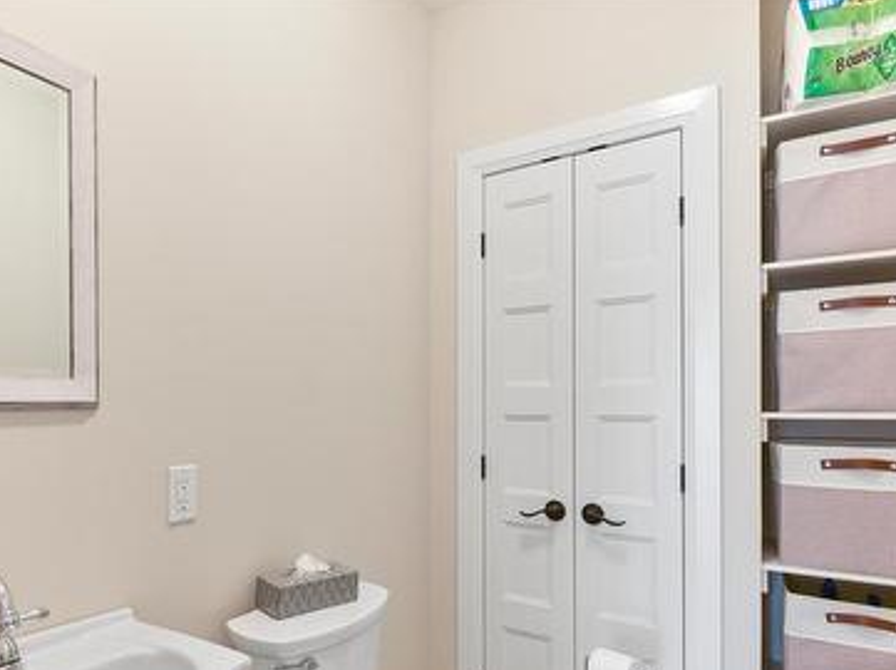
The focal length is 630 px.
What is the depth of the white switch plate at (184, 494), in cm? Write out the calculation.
Endpoints: (182, 464), (181, 525)
Actual size ~ 13.5 cm
Size in the image = sqrt((182 - 181)**2 + (525 - 464)**2) = 61 px
Distance = focal length * actual size / size in the image = 630 * 13.5 / 61 = 139.4 cm
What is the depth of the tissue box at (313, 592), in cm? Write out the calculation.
Endpoints: (253, 600), (359, 581)
Actual size ~ 25.8 cm
Size in the image = sqrt((359 - 253)**2 + (600 - 581)**2) = 108 px
Distance = focal length * actual size / size in the image = 630 * 25.8 / 108 = 150.5 cm
